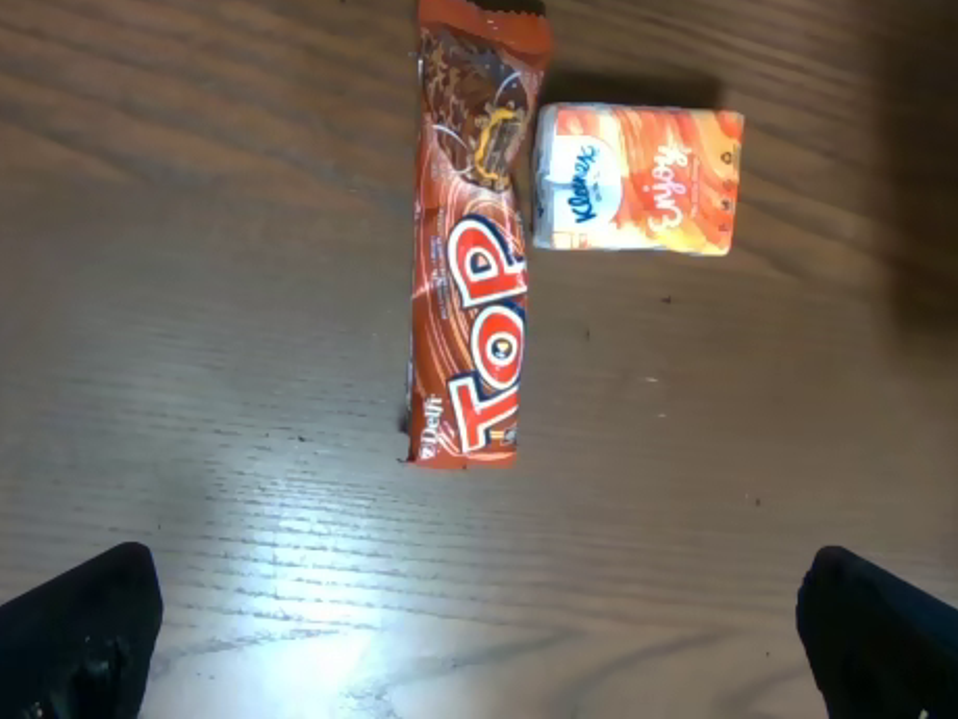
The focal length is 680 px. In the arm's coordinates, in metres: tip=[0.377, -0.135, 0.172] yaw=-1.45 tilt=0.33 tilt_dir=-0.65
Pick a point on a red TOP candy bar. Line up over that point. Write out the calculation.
Red TOP candy bar: at (471, 284)
Where the gripper would land: (365, 332)
Gap right in the picture ≈ 0.038 m
Gap up in the picture ≈ 0.022 m
Picture right, in the arm's axes = (cos(yaw), sin(yaw)) = (cos(-1.45), sin(-1.45)) = (0.121, -0.993)
Picture up, in the arm's axes = (-sin(yaw), cos(yaw)) = (0.993, 0.121)
Move = gap right · picture right + gap up · picture up = 0.038 · (0.121, -0.993) + 0.022 · (0.993, 0.121) = (0.026, -0.035) m
Goal = tip + move = (0.377, -0.135) + (0.026, -0.035) = (0.403, -0.170) m
Distance to move = √(0.026² + (-0.035)²) = 0.044 m
Lined up before moving (within 0.02 m)? 0.044 ≥ 0.02, so no
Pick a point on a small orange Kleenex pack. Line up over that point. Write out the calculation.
Small orange Kleenex pack: at (638, 180)
Where the gripper would land: (365, 332)
Gap right in the picture ≈ 0.096 m
Gap up in the picture ≈ 0.060 m
Picture right, in the arm's axes = (cos(yaw), sin(yaw)) = (cos(-1.45), sin(-1.45)) = (0.121, -0.993)
Picture up, in the arm's axes = (-sin(yaw), cos(yaw)) = (0.993, 0.121)
Move = gap right · picture right + gap up · picture up = 0.096 · (0.121, -0.993) + 0.060 · (0.993, 0.121) = (0.071, -0.088) m
Goal = tip + move = (0.377, -0.135) + (0.071, -0.088) = (0.448, -0.223) m
Distance to move = √(0.071² + (-0.088)²) = 0.113 m
Lined up before moving (within 0.02 m)? 0.113 ≥ 0.02, so no
